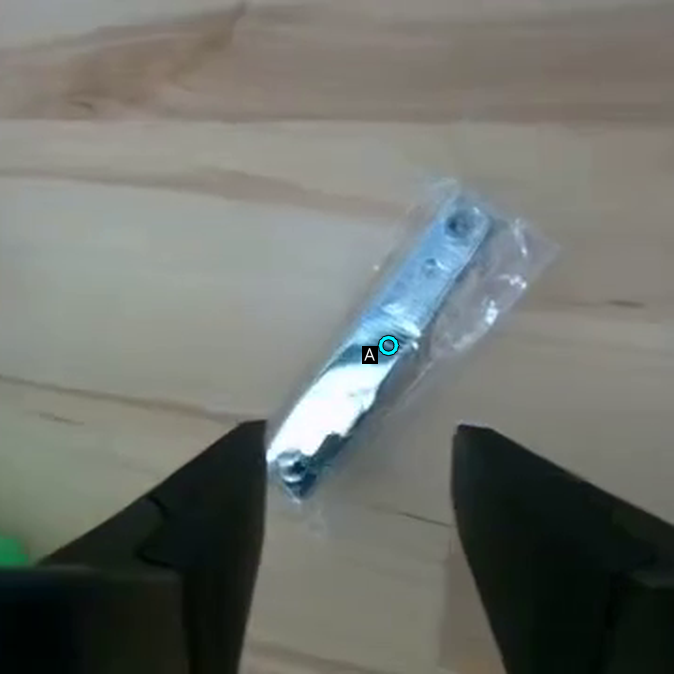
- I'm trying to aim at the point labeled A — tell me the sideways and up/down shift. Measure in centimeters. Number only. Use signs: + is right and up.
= [+1.0, +0.3]
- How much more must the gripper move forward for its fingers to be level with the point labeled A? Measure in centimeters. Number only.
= 4.2
